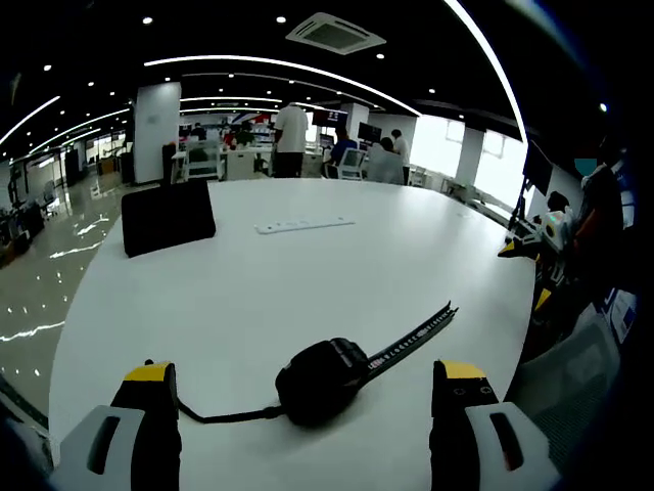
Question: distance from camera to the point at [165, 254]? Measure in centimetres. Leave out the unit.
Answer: 38.2

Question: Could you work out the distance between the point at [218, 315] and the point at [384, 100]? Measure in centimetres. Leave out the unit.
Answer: 732.6

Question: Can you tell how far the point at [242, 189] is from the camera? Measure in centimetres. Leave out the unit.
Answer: 83.7

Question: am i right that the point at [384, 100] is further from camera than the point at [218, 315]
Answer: Yes.

